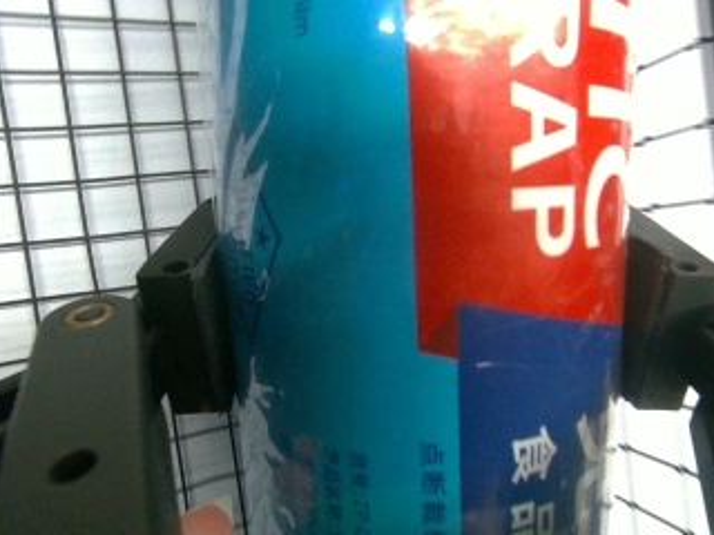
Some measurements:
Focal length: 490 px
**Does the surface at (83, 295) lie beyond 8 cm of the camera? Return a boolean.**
True

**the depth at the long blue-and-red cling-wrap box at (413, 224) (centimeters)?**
5.8 cm.

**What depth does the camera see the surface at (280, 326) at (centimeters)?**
6.6 cm.

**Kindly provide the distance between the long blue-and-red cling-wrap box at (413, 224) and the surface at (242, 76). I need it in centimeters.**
2.9 cm.

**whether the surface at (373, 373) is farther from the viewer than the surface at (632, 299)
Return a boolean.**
False

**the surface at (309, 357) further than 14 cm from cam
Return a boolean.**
False

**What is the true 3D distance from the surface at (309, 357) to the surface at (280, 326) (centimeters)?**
0.6 cm.

